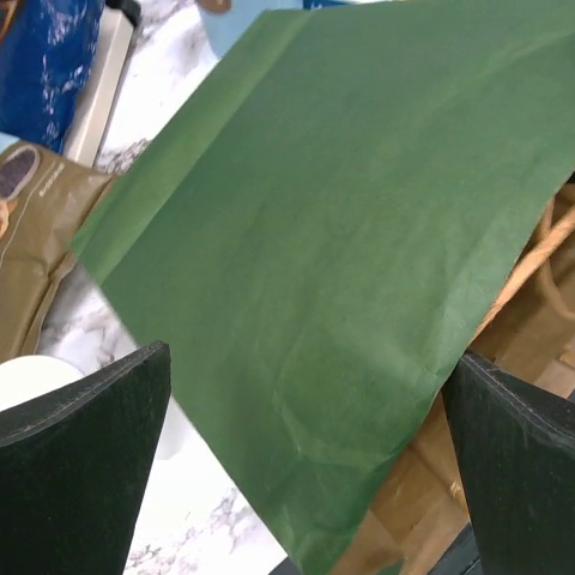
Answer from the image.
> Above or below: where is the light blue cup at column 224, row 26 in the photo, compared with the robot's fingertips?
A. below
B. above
B
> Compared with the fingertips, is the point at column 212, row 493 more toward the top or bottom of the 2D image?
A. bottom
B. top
A
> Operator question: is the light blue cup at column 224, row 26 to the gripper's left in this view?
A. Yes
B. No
A
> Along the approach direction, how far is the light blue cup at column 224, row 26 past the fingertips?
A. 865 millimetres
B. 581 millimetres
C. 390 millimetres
C
